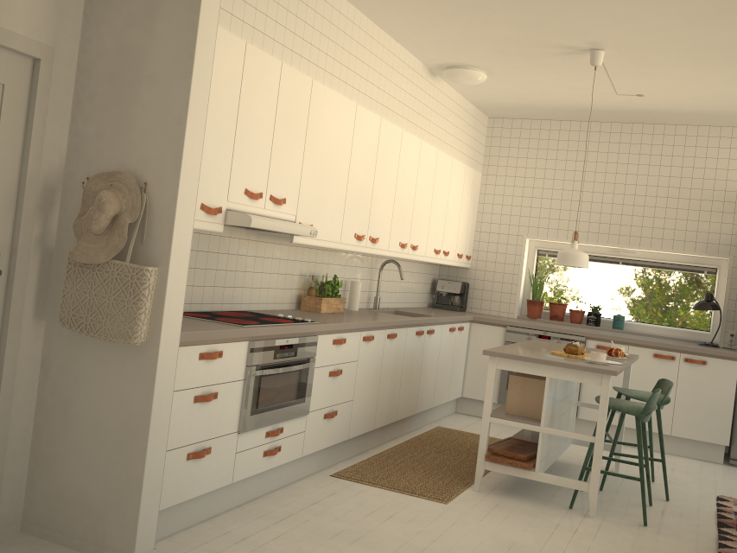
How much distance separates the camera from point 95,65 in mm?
3252

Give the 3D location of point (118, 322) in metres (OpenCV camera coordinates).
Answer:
(-0.98, 0.18, 3.07)

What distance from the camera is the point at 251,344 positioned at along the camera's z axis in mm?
3739

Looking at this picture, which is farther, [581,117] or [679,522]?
[581,117]

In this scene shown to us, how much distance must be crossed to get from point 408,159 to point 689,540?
3242 millimetres

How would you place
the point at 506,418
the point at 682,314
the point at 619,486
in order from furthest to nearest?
1. the point at 682,314
2. the point at 619,486
3. the point at 506,418

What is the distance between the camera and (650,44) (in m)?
4.79

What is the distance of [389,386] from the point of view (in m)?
5.45

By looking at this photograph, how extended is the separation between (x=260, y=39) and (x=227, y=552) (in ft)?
8.11

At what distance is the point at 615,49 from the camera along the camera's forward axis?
498cm

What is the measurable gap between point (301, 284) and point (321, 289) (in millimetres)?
160

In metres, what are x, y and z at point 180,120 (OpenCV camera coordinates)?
(-0.75, -0.62, 3.06)

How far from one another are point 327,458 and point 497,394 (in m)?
2.59

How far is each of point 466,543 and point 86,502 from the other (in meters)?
1.77

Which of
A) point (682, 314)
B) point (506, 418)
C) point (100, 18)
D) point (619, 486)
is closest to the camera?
point (100, 18)

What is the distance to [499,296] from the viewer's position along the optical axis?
298 inches

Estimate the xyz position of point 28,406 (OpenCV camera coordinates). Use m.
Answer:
(-1.43, 0.55, 3.29)

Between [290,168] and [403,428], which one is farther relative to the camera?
[403,428]

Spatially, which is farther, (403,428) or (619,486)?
(403,428)

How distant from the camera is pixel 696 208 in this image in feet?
22.4

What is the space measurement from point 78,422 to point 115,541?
501 mm

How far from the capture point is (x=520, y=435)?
5450 mm

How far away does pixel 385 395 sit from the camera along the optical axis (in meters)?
5.41
